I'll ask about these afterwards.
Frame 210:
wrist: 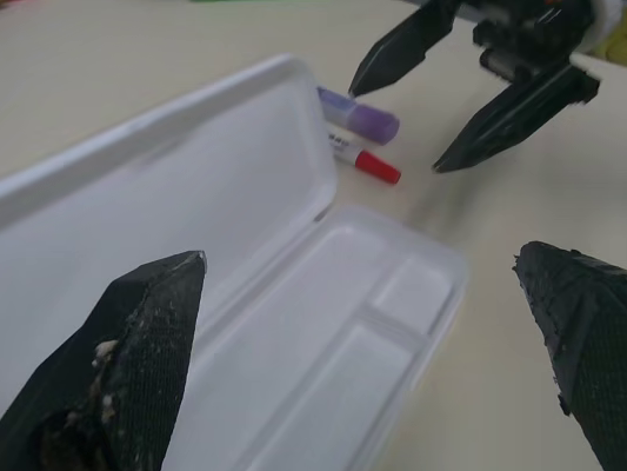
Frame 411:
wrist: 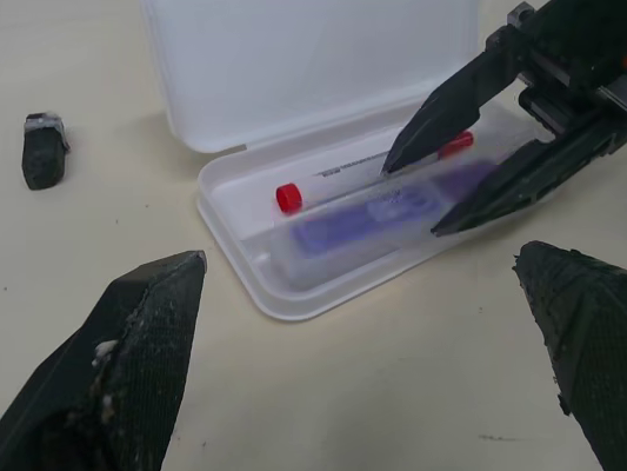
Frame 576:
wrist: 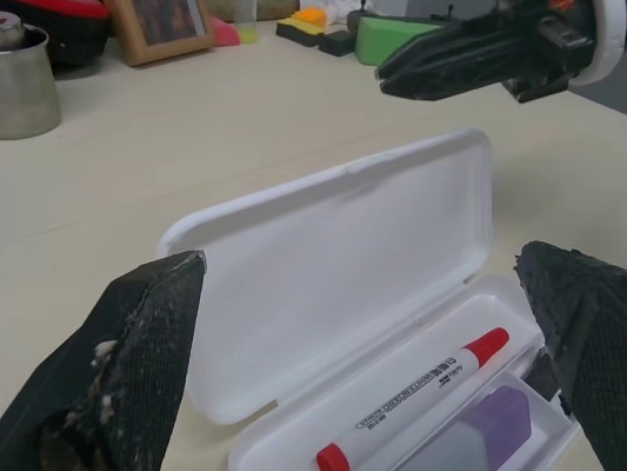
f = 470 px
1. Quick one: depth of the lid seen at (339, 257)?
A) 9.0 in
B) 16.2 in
A) 9.0 in
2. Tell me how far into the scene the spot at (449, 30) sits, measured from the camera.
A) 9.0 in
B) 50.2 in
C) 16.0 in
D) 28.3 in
A) 9.0 in
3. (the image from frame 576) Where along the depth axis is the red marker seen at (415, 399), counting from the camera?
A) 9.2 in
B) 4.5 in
A) 9.2 in
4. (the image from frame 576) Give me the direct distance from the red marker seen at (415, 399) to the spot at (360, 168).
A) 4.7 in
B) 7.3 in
A) 4.7 in
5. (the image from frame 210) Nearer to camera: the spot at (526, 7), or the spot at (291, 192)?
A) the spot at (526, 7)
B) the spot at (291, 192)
A) the spot at (526, 7)
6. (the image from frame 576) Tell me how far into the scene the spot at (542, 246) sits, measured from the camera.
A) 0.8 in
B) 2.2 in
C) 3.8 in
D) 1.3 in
C) 3.8 in
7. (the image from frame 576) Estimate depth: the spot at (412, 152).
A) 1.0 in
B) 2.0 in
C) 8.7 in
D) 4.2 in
C) 8.7 in
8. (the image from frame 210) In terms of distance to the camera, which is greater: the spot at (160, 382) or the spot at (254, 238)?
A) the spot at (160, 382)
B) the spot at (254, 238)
B) the spot at (254, 238)
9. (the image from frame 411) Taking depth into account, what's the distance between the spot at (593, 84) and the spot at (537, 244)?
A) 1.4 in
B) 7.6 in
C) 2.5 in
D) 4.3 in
D) 4.3 in
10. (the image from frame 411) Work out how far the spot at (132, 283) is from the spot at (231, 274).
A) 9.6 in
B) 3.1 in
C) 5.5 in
C) 5.5 in
